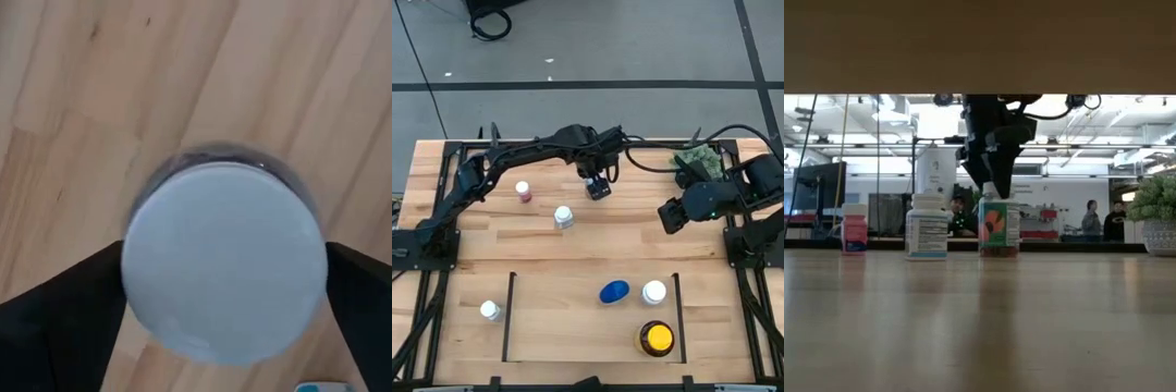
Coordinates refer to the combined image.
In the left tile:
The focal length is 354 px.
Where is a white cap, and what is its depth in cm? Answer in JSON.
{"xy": [223, 261], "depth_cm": 8.3}
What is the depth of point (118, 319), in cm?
9.3
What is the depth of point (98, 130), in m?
0.198
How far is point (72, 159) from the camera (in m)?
0.201
